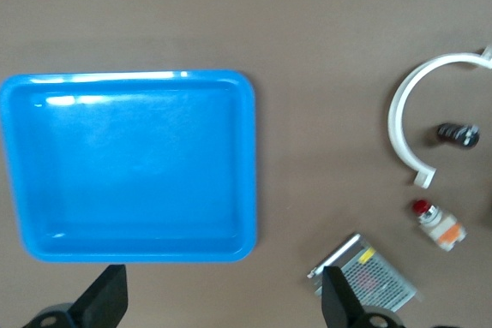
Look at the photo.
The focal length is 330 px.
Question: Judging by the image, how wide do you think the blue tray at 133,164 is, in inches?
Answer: 13.2 inches.

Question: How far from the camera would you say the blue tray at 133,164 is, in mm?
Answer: 471 millimetres.

